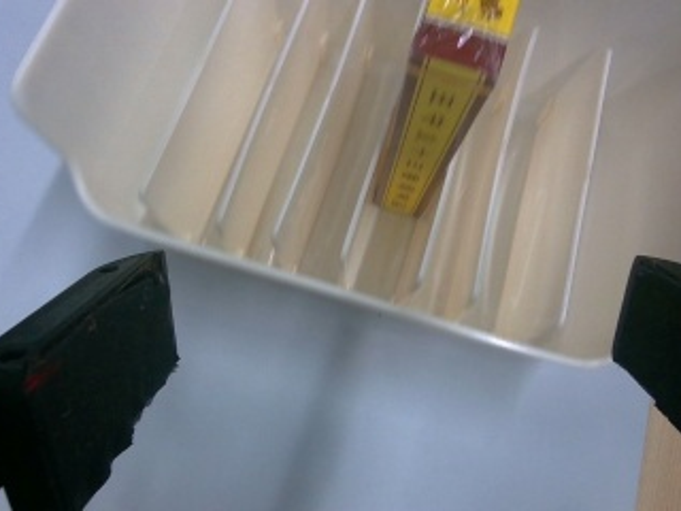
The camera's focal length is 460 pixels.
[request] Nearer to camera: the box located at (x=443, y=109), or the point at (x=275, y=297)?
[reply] The box located at (x=443, y=109).
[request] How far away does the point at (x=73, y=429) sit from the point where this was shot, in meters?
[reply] 0.065 m.
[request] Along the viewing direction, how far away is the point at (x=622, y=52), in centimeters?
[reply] 19.7 cm.
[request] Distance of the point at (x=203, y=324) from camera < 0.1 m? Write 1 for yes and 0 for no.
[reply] 0
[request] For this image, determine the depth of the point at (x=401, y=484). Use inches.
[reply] 8.0 in.
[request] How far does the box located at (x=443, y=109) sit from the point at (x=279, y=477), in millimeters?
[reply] 167 mm.
